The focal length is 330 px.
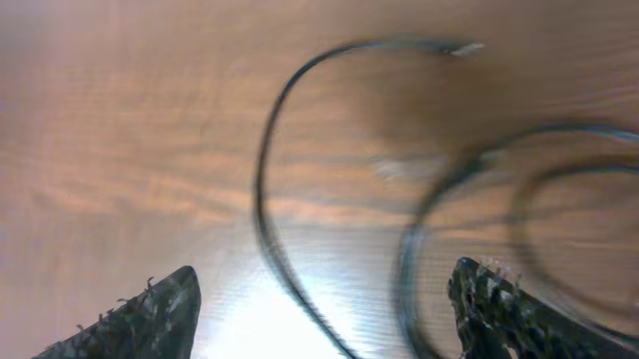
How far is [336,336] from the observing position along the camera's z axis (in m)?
0.225

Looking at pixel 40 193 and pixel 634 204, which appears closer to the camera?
pixel 634 204

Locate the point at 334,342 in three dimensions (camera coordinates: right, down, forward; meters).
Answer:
(0.013, 0.115, 0.225)

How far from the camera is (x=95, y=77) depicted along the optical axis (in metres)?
0.281

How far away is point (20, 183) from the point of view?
290 mm

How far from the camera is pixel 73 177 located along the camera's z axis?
27.9 cm

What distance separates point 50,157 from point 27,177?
0.098ft

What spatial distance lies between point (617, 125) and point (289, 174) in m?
0.213

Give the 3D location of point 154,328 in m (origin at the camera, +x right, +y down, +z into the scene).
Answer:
(-0.038, 0.035, 0.075)

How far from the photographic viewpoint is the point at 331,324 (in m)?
0.227

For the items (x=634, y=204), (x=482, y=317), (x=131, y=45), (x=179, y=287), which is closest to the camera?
(x=482, y=317)

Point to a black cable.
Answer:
(261,199)

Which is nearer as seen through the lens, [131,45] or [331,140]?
[331,140]

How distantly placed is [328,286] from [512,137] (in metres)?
0.159

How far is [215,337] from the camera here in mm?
243

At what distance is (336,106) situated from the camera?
0.236m

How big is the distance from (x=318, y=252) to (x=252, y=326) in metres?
0.075

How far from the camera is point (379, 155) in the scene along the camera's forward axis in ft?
0.746
